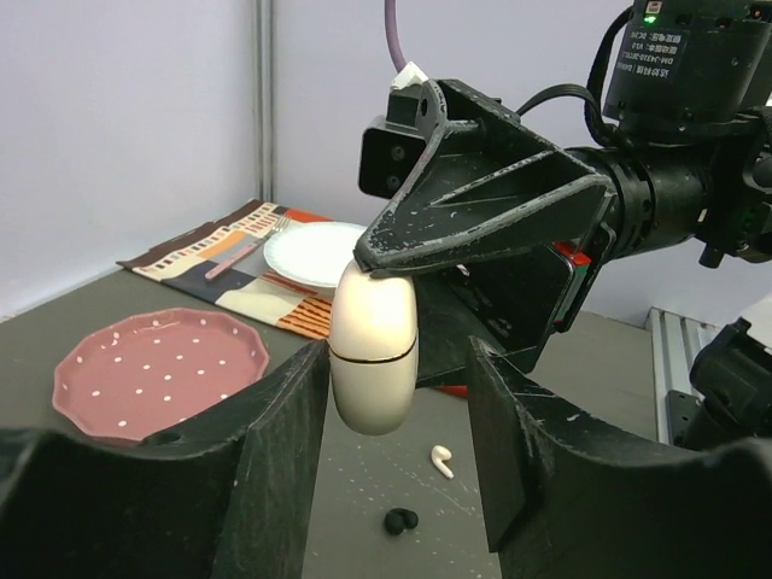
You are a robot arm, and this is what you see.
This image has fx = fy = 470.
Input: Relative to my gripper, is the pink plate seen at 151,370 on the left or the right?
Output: left
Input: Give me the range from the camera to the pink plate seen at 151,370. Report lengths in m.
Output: 0.480
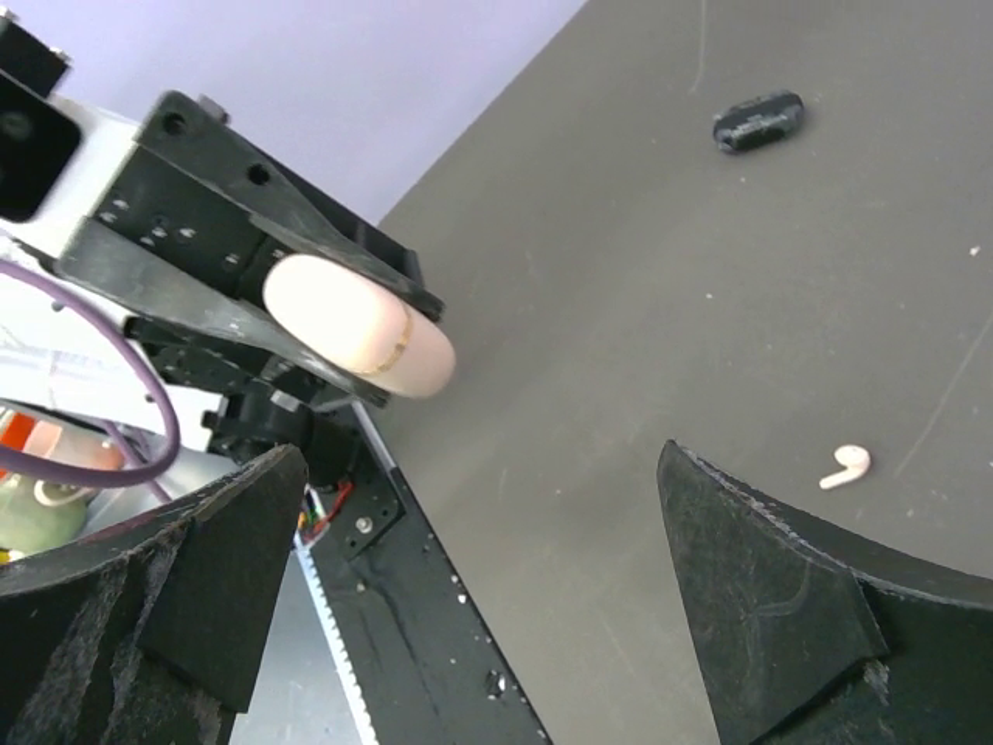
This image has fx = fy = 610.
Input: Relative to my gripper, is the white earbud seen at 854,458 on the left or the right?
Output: right
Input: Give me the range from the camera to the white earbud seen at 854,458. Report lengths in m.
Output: 0.351
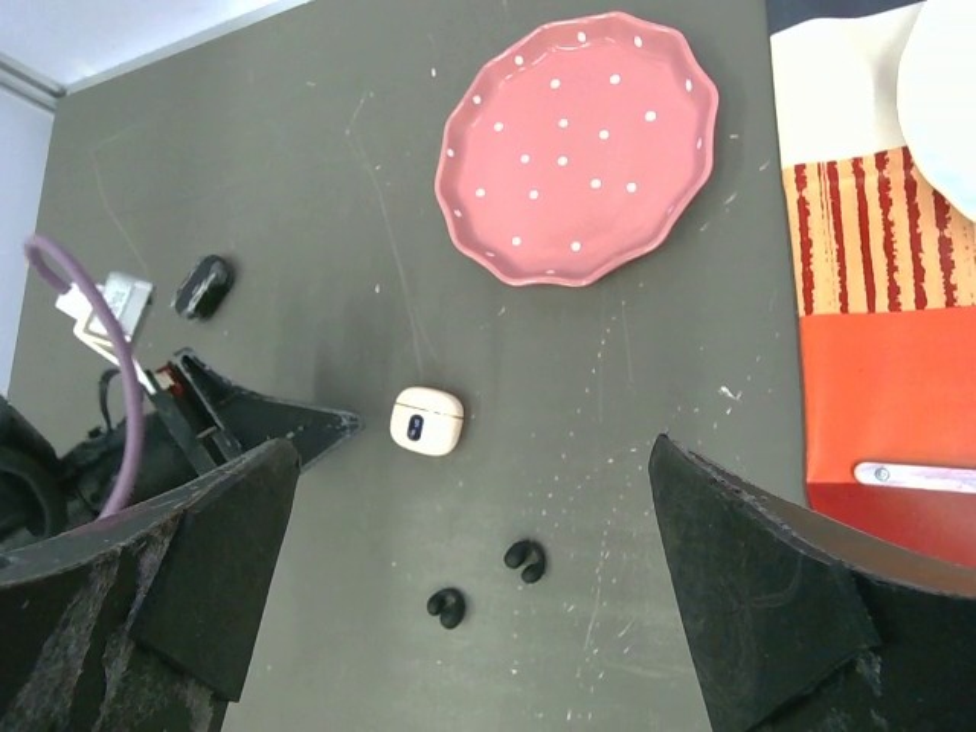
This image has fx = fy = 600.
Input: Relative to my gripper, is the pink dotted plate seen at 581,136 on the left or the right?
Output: right
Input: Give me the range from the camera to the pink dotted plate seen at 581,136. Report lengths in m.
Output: 0.412
